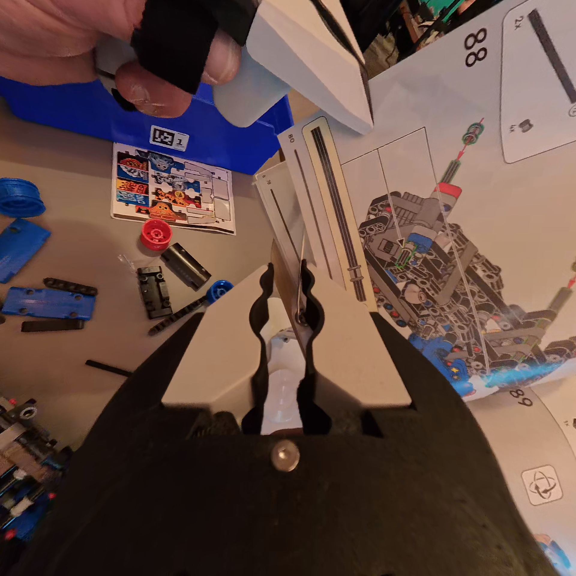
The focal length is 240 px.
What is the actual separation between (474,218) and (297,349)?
27.3 cm

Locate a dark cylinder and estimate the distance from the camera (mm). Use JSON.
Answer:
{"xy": [185, 269], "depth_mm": 284}

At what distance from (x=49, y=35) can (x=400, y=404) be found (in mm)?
188

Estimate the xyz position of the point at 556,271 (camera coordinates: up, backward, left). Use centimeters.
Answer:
(0.7, -10.1, -11.3)

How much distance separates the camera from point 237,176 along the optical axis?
1.233ft

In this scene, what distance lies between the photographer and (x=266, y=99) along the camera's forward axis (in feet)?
0.355

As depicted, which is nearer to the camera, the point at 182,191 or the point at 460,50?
the point at 460,50

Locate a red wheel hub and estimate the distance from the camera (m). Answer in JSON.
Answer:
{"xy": [156, 234], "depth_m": 0.275}

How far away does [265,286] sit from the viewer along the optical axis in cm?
11.6

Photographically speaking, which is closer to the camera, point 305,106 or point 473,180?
point 473,180

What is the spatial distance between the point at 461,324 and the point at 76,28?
211 mm

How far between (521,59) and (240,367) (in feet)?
0.478

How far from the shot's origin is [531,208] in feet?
0.329

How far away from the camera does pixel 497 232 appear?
0.106m

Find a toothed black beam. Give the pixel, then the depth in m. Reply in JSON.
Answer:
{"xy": [177, 314], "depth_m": 0.266}

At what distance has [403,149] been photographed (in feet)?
0.363

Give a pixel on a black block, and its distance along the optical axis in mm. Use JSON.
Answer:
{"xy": [154, 291], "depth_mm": 264}

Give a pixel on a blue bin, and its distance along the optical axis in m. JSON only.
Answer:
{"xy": [202, 124], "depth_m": 0.277}

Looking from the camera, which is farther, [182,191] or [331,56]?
[182,191]

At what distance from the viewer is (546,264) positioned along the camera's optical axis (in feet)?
0.334

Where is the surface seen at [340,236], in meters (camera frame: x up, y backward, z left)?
(0.027, -0.129, -0.028)

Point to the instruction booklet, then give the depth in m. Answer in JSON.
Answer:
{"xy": [436, 249], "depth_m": 0.115}

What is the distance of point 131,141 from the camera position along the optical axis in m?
0.288
